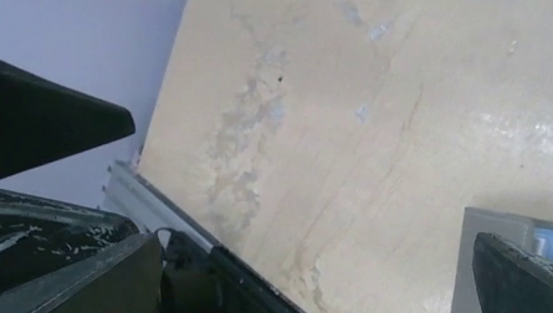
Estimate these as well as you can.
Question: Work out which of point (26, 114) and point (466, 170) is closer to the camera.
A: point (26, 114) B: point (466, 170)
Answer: A

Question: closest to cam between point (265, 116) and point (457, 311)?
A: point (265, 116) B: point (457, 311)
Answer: B

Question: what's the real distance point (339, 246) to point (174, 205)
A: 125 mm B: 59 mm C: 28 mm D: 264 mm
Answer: D

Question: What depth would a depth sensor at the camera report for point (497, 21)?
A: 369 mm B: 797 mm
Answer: A

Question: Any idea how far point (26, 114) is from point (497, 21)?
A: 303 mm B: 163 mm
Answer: A

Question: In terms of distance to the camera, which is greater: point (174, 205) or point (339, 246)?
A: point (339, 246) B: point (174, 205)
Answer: B

